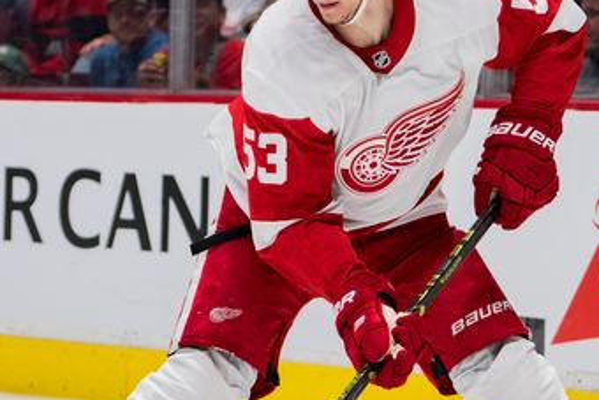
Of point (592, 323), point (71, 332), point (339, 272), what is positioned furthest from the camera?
point (71, 332)

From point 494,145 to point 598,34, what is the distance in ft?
13.6

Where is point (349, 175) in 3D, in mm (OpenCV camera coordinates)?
(75, -37, 6639)

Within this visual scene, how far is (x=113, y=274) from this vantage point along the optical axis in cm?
1306

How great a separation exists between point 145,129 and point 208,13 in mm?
393

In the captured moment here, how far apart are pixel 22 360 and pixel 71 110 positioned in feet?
2.64

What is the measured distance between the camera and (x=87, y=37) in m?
13.8

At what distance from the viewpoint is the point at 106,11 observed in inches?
536

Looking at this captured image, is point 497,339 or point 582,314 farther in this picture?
point 582,314

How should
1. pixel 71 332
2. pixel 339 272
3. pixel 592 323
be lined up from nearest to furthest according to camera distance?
pixel 339 272 < pixel 592 323 < pixel 71 332

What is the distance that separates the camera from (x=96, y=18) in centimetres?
1370

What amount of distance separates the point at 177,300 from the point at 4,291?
45.0 inches

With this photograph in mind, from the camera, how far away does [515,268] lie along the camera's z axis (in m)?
11.2

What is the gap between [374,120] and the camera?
6538mm

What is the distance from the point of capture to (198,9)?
13032mm

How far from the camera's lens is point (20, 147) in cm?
1365

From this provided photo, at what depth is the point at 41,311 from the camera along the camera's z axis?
13.5 metres

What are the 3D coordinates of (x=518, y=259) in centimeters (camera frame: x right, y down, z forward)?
(55, 15, 1113)

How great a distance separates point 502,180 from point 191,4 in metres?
6.12

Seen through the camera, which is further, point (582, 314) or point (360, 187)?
point (582, 314)

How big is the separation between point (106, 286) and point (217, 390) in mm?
6568

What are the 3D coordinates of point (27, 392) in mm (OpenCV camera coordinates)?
(-825, 582, 13472)

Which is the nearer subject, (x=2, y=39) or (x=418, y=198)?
(x=418, y=198)
